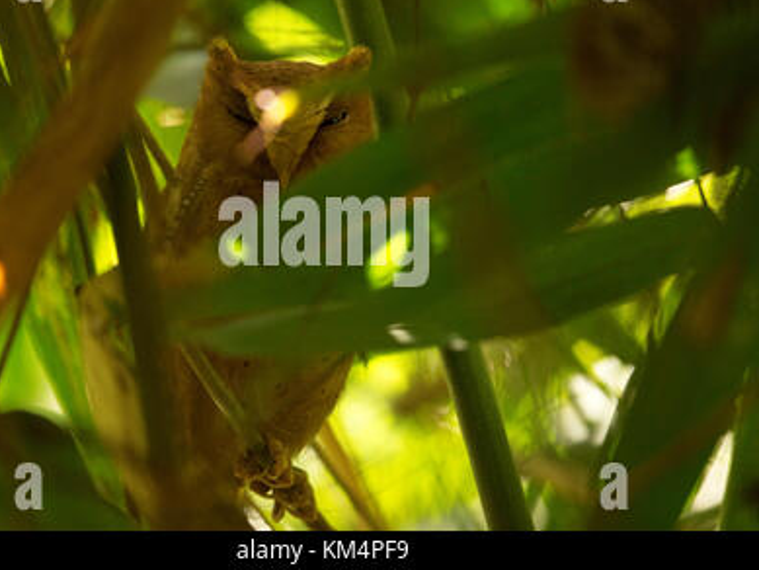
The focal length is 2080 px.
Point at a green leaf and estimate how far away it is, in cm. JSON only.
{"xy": [445, 295], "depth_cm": 62.8}
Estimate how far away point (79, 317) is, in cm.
78.4
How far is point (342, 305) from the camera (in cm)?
63.3
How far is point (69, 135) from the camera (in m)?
0.55
